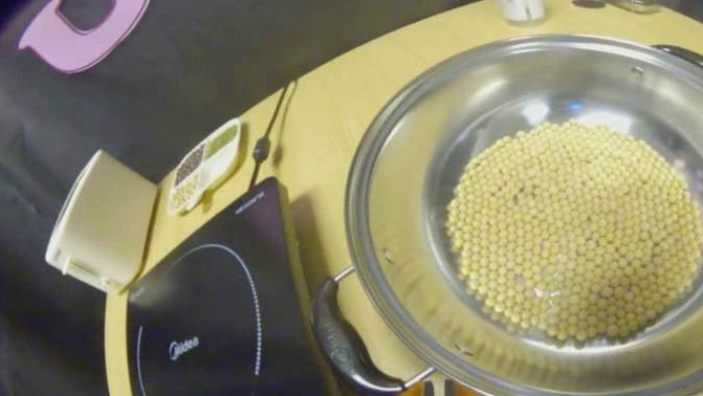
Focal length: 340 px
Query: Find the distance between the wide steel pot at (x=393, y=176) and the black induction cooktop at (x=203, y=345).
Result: 20.9 cm
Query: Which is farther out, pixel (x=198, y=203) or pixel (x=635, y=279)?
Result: Pixel (x=198, y=203)
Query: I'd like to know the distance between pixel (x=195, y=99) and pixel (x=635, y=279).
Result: 65.8 cm
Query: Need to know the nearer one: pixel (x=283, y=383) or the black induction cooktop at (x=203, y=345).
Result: Pixel (x=283, y=383)
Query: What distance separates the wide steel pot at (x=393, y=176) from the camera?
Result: 22.4 cm
